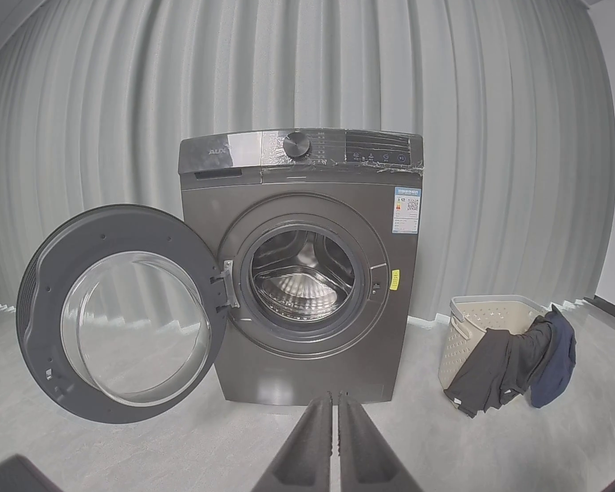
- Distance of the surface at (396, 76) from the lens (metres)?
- 0.927 metres.
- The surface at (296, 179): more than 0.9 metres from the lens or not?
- No.
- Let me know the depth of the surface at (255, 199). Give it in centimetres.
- 54.3 centimetres.
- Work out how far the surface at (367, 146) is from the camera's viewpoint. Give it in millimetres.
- 497 millimetres.
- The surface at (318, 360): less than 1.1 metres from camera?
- Yes.
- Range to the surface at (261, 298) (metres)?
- 0.679 metres.
